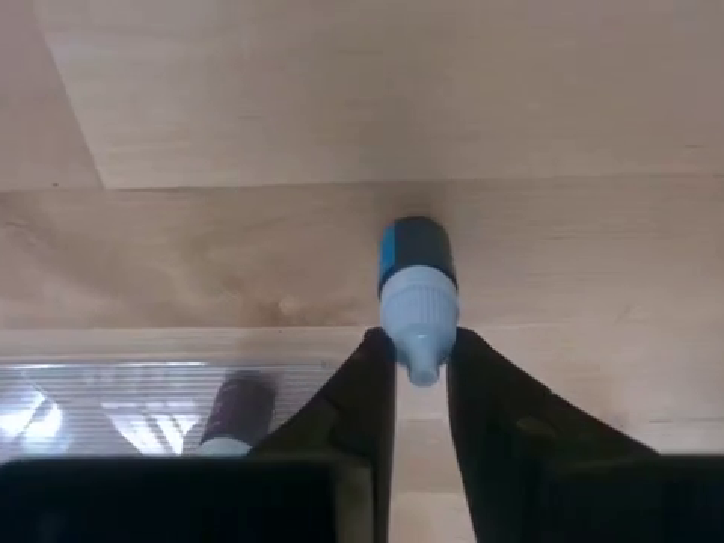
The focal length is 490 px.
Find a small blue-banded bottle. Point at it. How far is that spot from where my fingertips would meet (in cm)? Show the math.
Where the fingertips would meet: pixel (430, 355), depth ≈ 10.9 cm
Small blue-banded bottle: pixel (418, 279), depth ≈ 10.5 cm
Ahead = object depth - fingertip depth = 10.5 - 10.9 = -0.4 cm
Right of the fingertips ≈ -0.3 cm
Down from the fingertips ≈ -1.7 cm
Distance = sqrt(ahead^2 + right^2 + down^2) = sqrt((-0.4)^2 + (-0.3)^2 + (-1.7)^2) = 1.8 cm
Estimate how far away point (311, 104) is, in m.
0.113
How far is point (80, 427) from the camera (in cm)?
18.5
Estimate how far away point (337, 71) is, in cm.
10.9
